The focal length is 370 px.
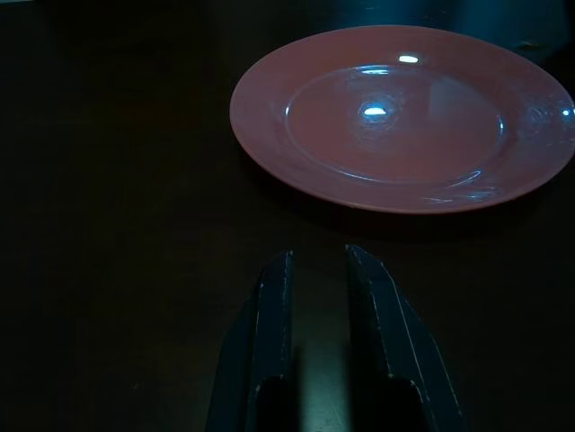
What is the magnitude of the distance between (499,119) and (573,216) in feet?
0.258

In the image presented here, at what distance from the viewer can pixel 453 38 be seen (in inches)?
10.61

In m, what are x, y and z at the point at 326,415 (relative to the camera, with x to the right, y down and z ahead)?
(0.012, 0.065, 0.116)

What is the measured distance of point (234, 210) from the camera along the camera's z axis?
0.617 ft

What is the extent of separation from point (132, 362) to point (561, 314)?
0.166 metres

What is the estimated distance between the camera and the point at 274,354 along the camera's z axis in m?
0.068

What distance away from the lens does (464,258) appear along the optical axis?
15.9 centimetres

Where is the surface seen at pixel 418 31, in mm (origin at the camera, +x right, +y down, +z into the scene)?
(100, -141, 279)

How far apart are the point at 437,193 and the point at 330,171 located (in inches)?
2.19

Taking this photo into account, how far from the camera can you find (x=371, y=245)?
0.552ft

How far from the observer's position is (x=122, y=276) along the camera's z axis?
16.5 cm

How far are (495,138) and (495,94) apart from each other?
0.045 meters

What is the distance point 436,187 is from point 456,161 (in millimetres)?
30

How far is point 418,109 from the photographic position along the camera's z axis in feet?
0.775

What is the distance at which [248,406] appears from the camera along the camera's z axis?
6.4cm

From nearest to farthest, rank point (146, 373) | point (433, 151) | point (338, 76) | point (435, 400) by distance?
point (435, 400) → point (146, 373) → point (433, 151) → point (338, 76)

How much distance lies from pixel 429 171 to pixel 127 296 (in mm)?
161

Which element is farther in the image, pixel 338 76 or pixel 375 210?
pixel 338 76

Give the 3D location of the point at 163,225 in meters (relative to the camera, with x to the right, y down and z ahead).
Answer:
(-0.064, 0.006, 0.184)

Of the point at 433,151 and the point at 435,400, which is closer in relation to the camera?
the point at 435,400

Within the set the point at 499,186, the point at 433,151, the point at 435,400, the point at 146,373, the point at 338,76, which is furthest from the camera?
the point at 338,76

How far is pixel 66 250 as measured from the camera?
17.9 centimetres
